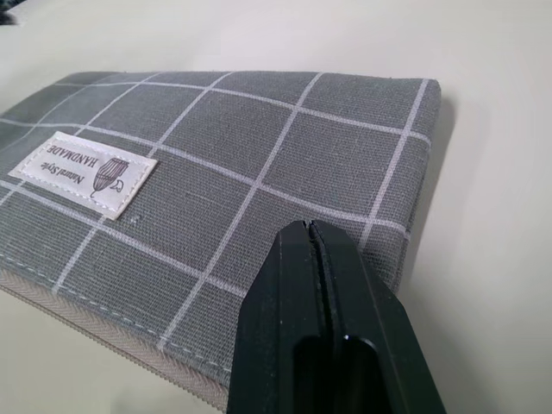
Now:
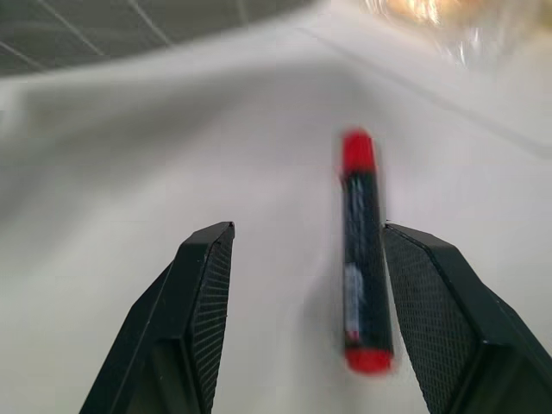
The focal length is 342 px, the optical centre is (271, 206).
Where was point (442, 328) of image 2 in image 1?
on the gripper
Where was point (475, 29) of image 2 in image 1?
out of view
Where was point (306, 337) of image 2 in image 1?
out of view
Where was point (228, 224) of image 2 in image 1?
on the gripper
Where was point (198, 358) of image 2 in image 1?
on the gripper
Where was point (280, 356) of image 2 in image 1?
out of view
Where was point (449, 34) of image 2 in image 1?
out of view
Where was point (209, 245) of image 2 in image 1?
on the gripper
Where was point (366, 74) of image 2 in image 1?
out of view
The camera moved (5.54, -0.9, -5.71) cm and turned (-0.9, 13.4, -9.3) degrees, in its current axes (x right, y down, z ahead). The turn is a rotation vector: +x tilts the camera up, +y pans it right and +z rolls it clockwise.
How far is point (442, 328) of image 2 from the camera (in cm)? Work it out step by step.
Match in image 1: it moves with the camera, so can't triangulate
Estimated depth: about 6.7 cm
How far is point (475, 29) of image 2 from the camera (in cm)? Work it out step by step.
Match in image 1: out of view, so can't triangulate
Estimated depth: about 26.5 cm
